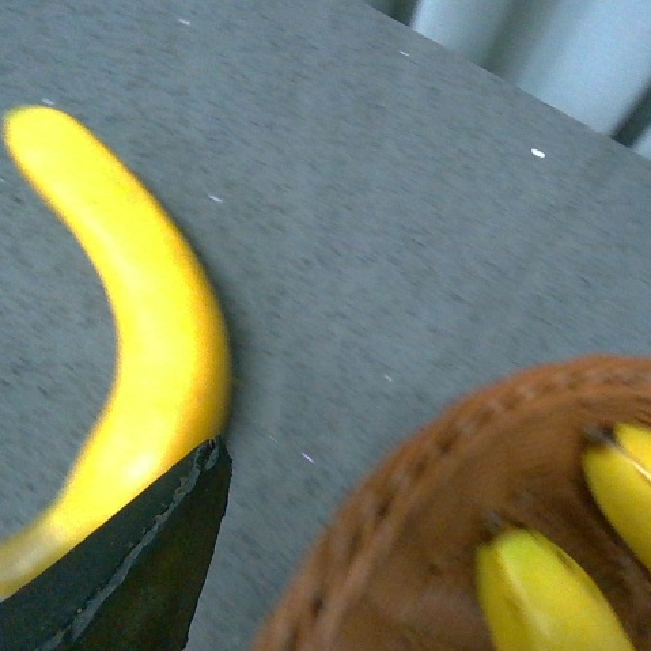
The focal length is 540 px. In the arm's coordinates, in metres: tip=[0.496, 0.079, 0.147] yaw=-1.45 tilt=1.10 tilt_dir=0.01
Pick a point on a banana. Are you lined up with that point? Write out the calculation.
Banana: at (169, 396)
Going straight down, the gripper lands at: (369, 521)
Offset right in the picture ~ -0.064 m
Offset up in the picture ~ 0.043 m
Picture right, in the arm's axes = (cos(yaw), sin(yaw)) = (cos(-1.45), sin(-1.45)) = (0.121, -0.993)
Picture up, in the arm's axes = (-sin(yaw), cos(yaw)) = (0.993, 0.121)
Move = offset right * picture right + offset up * picture up = -0.064 * (0.121, -0.993) + 0.043 * (0.993, 0.121) = (0.035, 0.069) m
Target = tip + move = (0.496, 0.079) + (0.035, 0.069) = (0.531, 0.148) m
Length of the move = sqrt(0.035**2 + 0.069**2) = 0.077 m
Lined up (within 0.02 m)? 0.077 >= 0.02, so no
